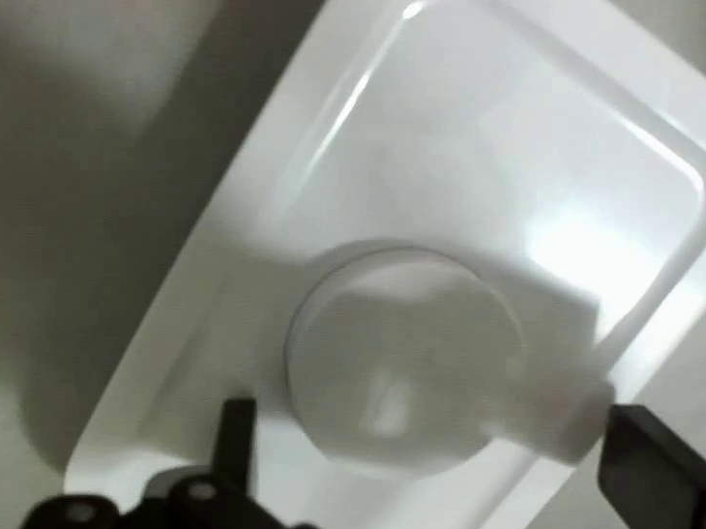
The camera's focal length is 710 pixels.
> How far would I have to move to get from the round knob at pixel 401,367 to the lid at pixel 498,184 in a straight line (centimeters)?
Roughly 4.4 cm.
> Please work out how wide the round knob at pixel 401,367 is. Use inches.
Roughly 2.1 in.
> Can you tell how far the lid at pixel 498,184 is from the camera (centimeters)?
Roughly 15.0 cm.
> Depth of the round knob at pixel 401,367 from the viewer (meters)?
Roughly 0.151 m.
